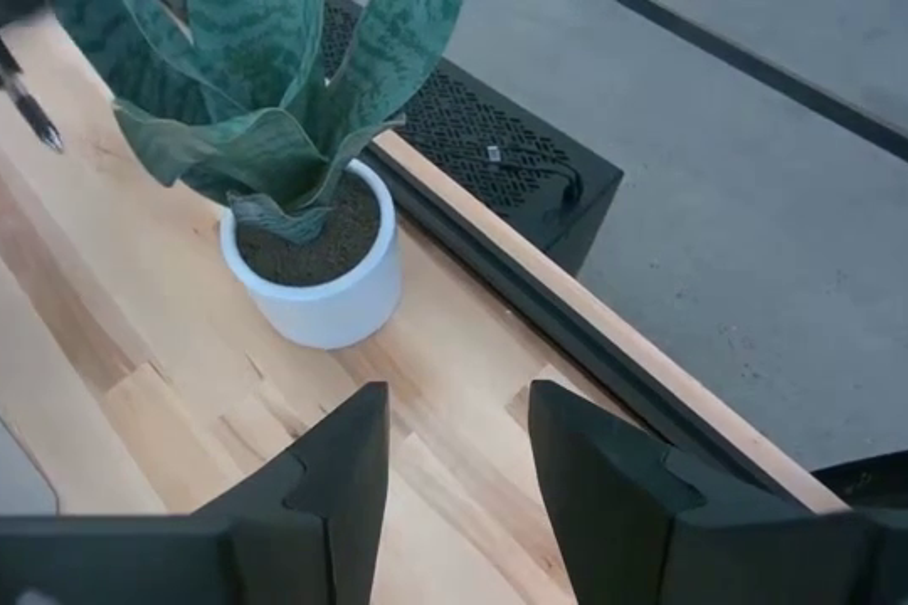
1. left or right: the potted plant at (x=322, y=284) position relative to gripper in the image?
left
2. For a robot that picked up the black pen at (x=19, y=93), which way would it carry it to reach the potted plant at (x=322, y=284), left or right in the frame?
right
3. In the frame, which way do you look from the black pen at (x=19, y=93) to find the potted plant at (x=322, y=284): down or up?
down
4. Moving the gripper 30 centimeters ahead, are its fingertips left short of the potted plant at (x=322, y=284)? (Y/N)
N.
